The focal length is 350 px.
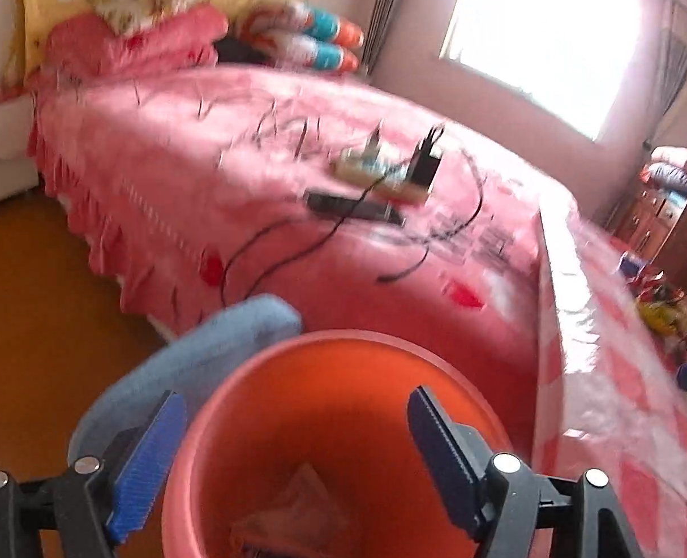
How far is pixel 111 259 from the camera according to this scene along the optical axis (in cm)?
58.1

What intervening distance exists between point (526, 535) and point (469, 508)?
1.8 centimetres

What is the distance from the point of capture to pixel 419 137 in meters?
0.972

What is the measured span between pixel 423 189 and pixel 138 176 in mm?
485

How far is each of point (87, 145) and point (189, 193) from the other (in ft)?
1.373

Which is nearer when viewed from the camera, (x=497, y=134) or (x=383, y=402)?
(x=383, y=402)

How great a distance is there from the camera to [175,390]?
20.4 cm

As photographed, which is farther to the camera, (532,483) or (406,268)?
(406,268)

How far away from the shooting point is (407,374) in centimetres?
25.0

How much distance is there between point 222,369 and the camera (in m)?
0.235

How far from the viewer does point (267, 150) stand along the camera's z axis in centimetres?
57.7

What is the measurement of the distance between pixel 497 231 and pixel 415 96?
101.19 inches

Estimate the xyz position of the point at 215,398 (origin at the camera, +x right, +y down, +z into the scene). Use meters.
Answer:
(-0.066, 0.063, 0.166)

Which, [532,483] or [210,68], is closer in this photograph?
[532,483]

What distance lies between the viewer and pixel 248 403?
20.3 cm

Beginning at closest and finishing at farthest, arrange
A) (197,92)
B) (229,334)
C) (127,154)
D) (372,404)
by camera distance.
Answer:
(229,334) < (372,404) < (127,154) < (197,92)

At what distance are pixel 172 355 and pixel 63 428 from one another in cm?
60.9

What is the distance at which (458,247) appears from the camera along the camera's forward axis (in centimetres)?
47.1

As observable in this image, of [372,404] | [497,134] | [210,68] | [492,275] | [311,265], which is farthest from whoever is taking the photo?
[497,134]

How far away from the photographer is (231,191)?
437 millimetres

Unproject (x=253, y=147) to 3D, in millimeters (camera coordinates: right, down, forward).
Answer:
(-153, -234, 567)

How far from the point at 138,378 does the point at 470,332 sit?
0.288 m

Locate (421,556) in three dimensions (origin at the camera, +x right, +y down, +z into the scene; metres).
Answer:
(0.077, 0.231, 0.219)
